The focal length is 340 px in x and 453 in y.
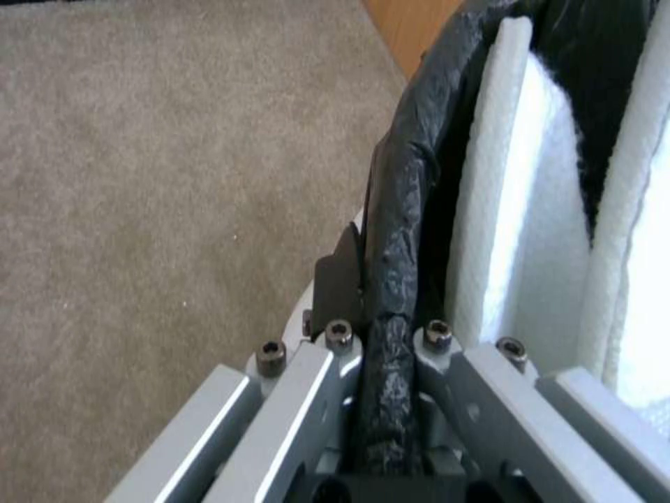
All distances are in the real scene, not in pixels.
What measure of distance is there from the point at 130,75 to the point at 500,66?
58.9 cm

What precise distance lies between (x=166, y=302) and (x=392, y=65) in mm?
568

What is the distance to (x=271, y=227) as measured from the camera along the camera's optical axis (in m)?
0.515

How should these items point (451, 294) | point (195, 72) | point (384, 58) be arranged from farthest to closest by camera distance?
point (384, 58)
point (195, 72)
point (451, 294)

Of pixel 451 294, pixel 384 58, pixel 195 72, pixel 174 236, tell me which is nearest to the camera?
pixel 451 294

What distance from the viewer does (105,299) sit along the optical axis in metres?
0.417

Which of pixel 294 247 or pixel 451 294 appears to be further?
pixel 294 247

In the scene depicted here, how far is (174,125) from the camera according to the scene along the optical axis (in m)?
0.530

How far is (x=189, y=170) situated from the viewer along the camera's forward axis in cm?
51.0

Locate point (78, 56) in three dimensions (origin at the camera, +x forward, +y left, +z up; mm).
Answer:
(527, 399, 226)

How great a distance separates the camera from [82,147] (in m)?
0.476

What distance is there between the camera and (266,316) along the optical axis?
0.465 m

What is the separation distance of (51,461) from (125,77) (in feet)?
1.365

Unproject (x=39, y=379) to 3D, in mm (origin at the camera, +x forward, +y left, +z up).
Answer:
(370, 323, -107)

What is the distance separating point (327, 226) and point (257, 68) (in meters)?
0.269

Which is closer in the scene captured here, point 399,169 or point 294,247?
point 399,169

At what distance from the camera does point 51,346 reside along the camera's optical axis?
0.384 meters

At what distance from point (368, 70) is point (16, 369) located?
65.4cm

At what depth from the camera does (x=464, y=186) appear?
0.128 m

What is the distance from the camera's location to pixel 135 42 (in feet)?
1.860

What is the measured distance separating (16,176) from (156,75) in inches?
8.71

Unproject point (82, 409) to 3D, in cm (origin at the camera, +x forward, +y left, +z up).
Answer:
(37.1, 27.8, -13.1)

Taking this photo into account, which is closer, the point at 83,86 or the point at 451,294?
the point at 451,294
